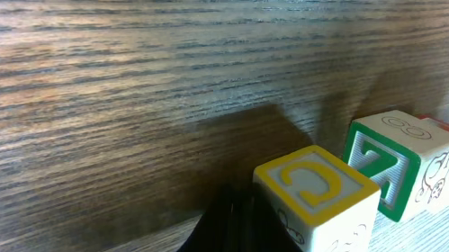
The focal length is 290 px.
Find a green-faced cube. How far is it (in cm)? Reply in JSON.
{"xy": [402, 151], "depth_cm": 10.2}
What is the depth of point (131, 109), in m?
0.072
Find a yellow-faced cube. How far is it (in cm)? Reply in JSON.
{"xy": [323, 196], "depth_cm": 8.7}
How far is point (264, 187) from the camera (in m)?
0.092
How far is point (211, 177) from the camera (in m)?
0.093
